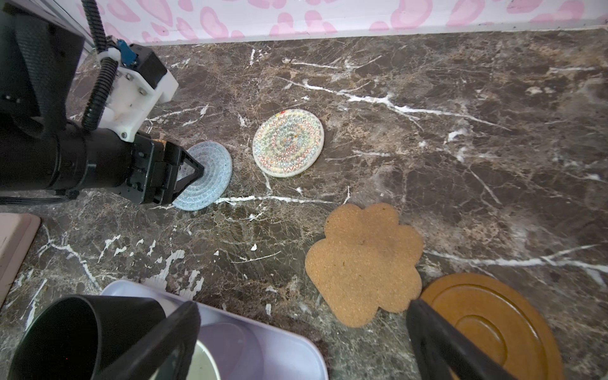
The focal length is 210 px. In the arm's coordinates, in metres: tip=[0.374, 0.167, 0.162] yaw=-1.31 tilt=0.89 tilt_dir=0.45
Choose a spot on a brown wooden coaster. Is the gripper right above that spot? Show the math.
Brown wooden coaster: pixel (362, 272)
Spot straight below the gripper: (332, 296)
Gap right in the picture ≈ 0.033 m
Gap up in the picture ≈ 0.022 m
Picture right, in the arm's axes = (cos(yaw), sin(yaw)) = (cos(-1.31), sin(-1.31)) = (0.258, -0.966)
Picture up, in the arm's axes = (-sin(yaw), cos(yaw)) = (0.966, 0.258)
Move = gap right · picture right + gap up · picture up = 0.033 · (0.258, -0.966) + 0.022 · (0.966, 0.258) = (0.030, -0.026) m
New position = tip + move = (0.374, 0.167) + (0.030, -0.026) = (0.404, 0.141) m
Length of the move = √(0.030² + (-0.026)²) = 0.040 m
Lined up (within 0.02 m)? 0.040 ≥ 0.02, so no
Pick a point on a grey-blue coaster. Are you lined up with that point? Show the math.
Grey-blue coaster: pixel (207, 152)
Spot straight below the gripper: (332, 296)
Gap right in the picture ≈ -0.180 m
Gap up in the picture ≈ 0.191 m
Picture right, in the arm's axes = (cos(yaw), sin(yaw)) = (cos(-1.31), sin(-1.31)) = (0.258, -0.966)
Picture up, in the arm's axes = (-sin(yaw), cos(yaw)) = (0.966, 0.258)
Move = gap right · picture right + gap up · picture up = -0.180 · (0.258, -0.966) + 0.191 · (0.966, 0.258) = (0.138, 0.223) m
New position = tip + move = (0.374, 0.167) + (0.138, 0.223) = (0.512, 0.390) m
Length of the move = √(0.138² + 0.223²) = 0.262 m
Lined up (within 0.02 m)? 0.262 ≥ 0.02, so no
